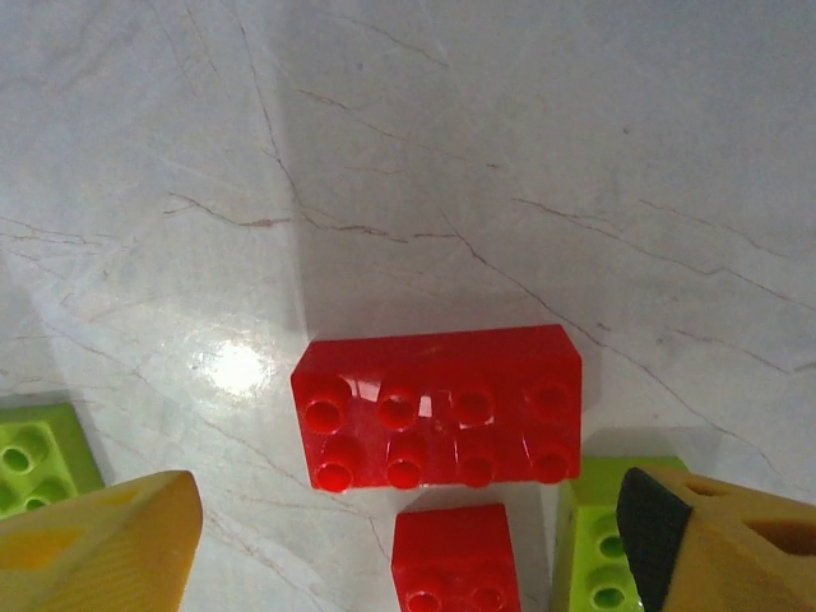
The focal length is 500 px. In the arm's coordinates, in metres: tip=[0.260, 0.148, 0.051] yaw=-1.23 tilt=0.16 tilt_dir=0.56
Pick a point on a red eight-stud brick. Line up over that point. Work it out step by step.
Red eight-stud brick: at (436, 406)
Spot straight below the gripper: (412, 435)
Gap right in the picture ≈ 0.006 m
Gap up in the picture ≈ 0.007 m
Picture right, in the arm's axes = (cos(yaw), sin(yaw)) = (cos(-1.23), sin(-1.23)) = (0.334, -0.942)
Picture up, in the arm's axes = (-sin(yaw), cos(yaw)) = (0.942, 0.334)
Move = gap right × picture right + gap up × picture up = 0.006 × (0.334, -0.942) + 0.007 × (0.942, 0.334) = (0.009, -0.003) m
New position = tip + move = (0.260, 0.148) + (0.009, -0.003) = (0.269, 0.145) m
Distance to move = √(0.009² + (-0.003)²) = 0.009 m
Lined up before moving (within 0.02 m)? 0.009 < 0.02, so yes
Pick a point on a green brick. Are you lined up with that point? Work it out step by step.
Green brick: at (599, 537)
Spot straight below the gripper: (412, 435)
Gap right in the picture ≈ 0.044 m
Gap up in the picture ≈ -0.026 m
Picture right, in the arm's axes = (cos(yaw), sin(yaw)) = (cos(-1.23), sin(-1.23)) = (0.334, -0.942)
Picture up, in the arm's axes = (-sin(yaw), cos(yaw)) = (0.942, 0.334)
Move = gap right × picture right + gap up × picture up = 0.044 × (0.334, -0.942) + (-0.026) × (0.942, 0.334) = (-0.010, -0.050) m
New position = tip + move = (0.260, 0.148) + (-0.010, -0.050) = (0.250, 0.098) m
Distance to move = √((-0.010)² + (-0.050)²) = 0.051 m
Lined up (within 0.02 m)? 0.051 ≥ 0.02, so no
